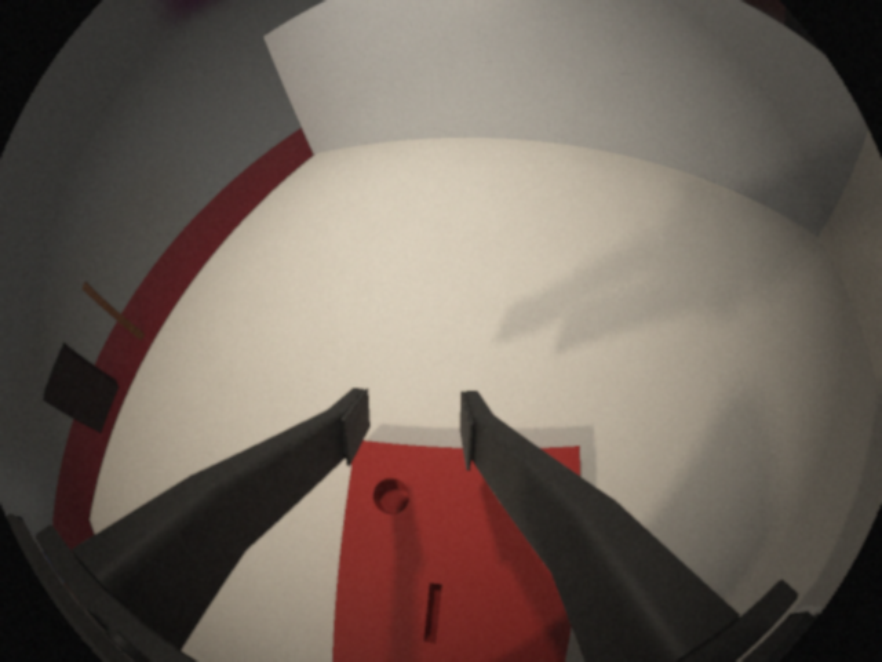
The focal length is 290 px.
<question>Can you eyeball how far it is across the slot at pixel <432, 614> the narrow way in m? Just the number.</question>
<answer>0.007</answer>
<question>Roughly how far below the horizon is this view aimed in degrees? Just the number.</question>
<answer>56</answer>
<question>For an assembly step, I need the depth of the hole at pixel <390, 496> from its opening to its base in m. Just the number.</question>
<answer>0.011</answer>
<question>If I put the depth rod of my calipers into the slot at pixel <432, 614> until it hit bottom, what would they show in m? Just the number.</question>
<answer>0.011</answer>
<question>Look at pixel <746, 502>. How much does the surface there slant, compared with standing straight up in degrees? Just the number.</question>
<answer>90</answer>
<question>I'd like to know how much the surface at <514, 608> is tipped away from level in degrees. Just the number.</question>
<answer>0</answer>
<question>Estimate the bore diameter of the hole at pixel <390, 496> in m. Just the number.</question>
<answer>0.023</answer>
